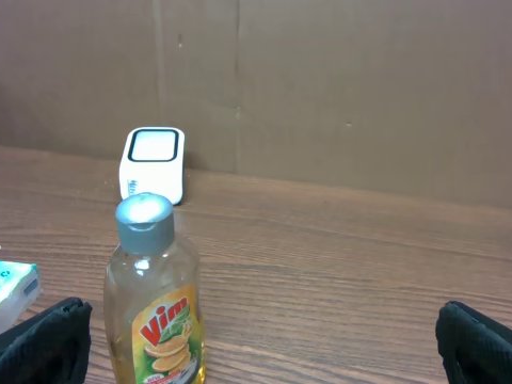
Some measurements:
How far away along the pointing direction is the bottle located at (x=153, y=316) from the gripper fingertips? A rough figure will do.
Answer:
Still 8 cm.
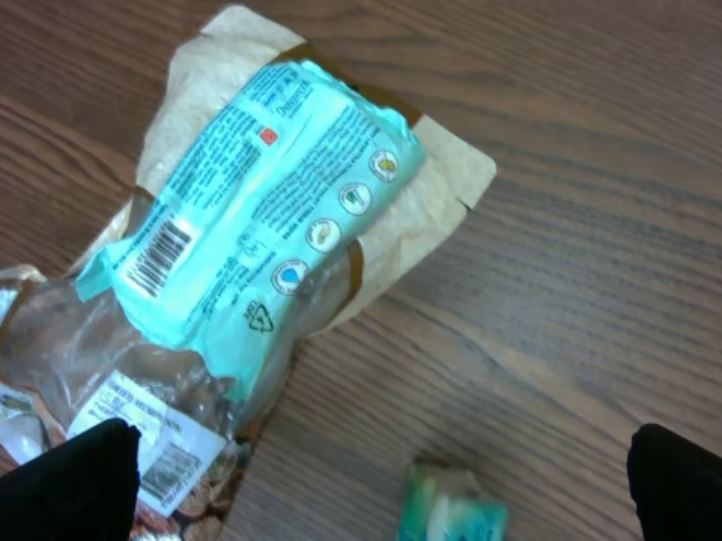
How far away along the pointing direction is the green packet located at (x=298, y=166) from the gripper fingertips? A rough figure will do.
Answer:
Still 11 cm.
